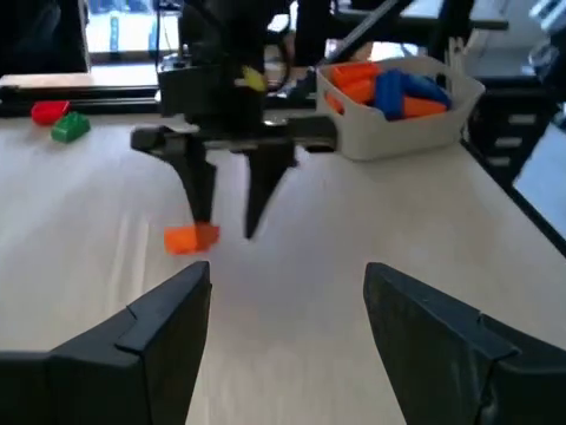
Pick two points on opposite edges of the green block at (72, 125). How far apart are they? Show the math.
Actual size: about 5.5 cm
Endpoints: (53, 139), (86, 117)
Size in the image = sqrt((86 - 53)^2 + (139 - 117)^2) = 40 px
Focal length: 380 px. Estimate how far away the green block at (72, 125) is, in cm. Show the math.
Depth = focal length * actual size / size in the image = 380 * 5.5 / 40 = 52.2 cm
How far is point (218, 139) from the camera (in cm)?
31.9
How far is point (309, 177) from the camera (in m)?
0.486
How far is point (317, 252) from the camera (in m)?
0.391
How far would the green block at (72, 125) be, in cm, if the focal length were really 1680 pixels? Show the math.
Depth = focal length * actual size / size in the image = 1680 * 5.5 / 40 = 231.0 cm
